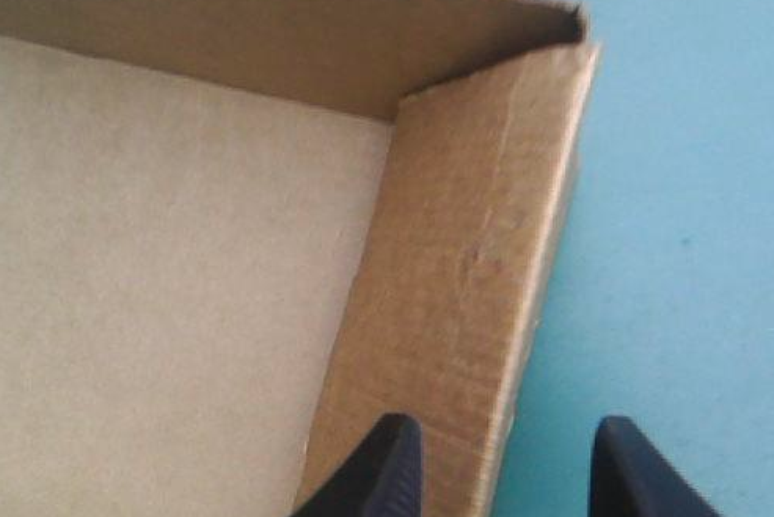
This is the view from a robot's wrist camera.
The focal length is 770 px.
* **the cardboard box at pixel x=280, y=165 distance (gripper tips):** 0.188 m
